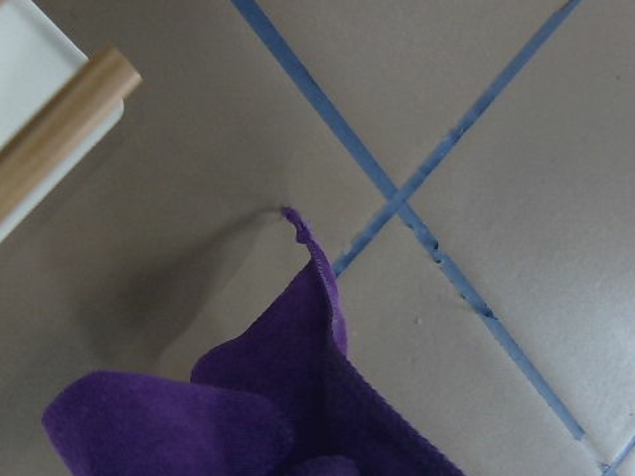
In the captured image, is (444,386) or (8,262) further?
(444,386)

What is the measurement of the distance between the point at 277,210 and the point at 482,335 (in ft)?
0.668

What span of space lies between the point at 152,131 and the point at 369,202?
141 mm

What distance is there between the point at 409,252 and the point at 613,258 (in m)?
0.208

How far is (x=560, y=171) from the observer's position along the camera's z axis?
45.4 centimetres

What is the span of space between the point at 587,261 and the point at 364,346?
0.684ft

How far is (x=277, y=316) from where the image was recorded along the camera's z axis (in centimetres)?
32.1

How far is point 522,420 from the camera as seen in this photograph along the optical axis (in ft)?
1.680

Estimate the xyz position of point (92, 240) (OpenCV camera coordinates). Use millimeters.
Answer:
(-114, 1, 305)

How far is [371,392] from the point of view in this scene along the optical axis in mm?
224

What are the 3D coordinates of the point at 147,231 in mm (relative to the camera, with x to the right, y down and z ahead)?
(-89, -3, 318)

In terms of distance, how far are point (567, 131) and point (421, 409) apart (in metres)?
0.226

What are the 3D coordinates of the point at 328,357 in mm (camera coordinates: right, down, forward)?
(5, 51, 262)

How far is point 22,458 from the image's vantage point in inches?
12.51

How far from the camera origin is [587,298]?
508 millimetres

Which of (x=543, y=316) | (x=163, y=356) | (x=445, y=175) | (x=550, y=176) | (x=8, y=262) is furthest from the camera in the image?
(x=543, y=316)

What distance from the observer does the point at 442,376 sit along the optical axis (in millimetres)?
454

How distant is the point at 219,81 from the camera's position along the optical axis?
1.033 ft

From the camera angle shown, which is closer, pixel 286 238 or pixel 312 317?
pixel 312 317

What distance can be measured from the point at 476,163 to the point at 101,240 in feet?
0.808

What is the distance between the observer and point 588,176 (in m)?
0.470

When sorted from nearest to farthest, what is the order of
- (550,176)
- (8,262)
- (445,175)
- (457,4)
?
(8,262) < (457,4) < (445,175) < (550,176)

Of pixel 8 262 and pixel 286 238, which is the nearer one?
pixel 8 262
